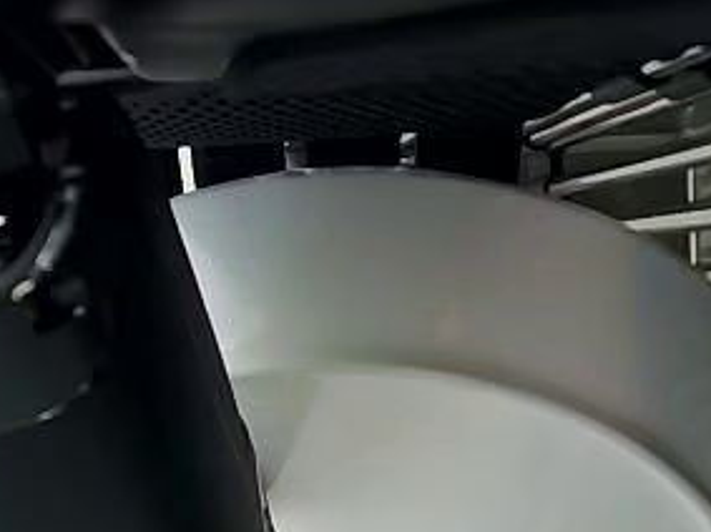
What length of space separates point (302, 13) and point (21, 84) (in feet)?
0.068

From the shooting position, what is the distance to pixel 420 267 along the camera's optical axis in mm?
120

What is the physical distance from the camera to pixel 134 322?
0.059 meters

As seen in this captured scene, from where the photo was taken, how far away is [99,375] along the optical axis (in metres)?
0.056

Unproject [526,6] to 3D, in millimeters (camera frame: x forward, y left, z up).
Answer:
(56, -11, 18)

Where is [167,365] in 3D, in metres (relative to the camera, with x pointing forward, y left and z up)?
(0.063, 0.016, -0.008)

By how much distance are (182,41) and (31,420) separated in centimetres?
3.1

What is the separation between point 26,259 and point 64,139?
0.39 inches

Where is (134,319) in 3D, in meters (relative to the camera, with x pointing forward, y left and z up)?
(0.059, 0.018, -0.004)

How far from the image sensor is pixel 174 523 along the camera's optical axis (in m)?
0.064

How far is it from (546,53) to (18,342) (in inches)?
1.82

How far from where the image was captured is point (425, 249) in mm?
122

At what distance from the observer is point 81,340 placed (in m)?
0.055

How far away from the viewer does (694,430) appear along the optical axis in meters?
0.127

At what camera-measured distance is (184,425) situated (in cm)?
6.4

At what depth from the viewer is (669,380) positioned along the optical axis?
0.127m
